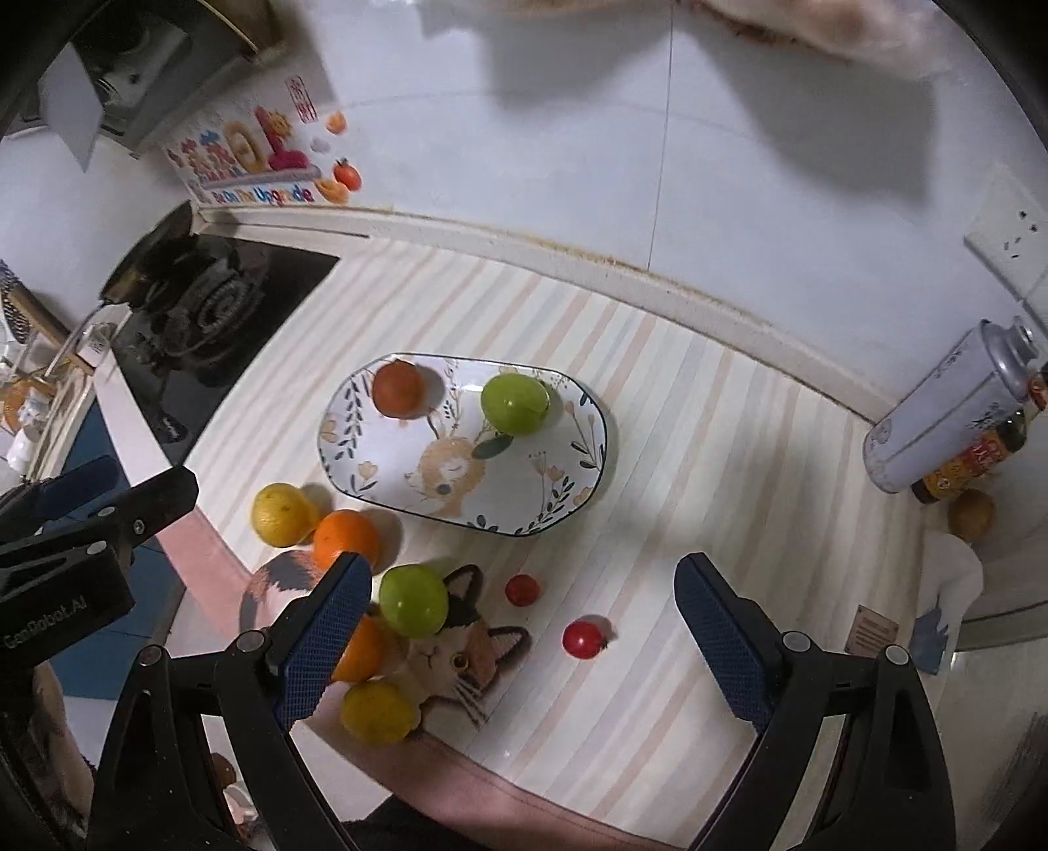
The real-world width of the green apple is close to 2.4 inches.
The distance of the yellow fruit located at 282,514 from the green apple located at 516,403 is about 9.1 inches.
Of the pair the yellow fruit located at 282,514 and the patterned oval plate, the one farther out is the patterned oval plate.
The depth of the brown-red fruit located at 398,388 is 13.8 inches.
